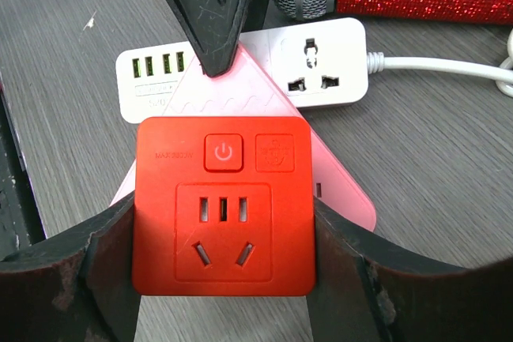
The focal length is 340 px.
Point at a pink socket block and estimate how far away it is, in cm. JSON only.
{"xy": [240, 94], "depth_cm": 17.7}
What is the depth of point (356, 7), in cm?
22.7
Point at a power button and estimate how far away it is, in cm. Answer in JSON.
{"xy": [224, 153], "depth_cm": 11.3}
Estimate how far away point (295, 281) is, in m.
0.109
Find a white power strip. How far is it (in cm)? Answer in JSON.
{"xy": [310, 54], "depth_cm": 20.3}
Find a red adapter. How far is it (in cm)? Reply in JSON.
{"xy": [224, 242], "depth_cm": 11.0}
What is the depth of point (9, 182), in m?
0.271
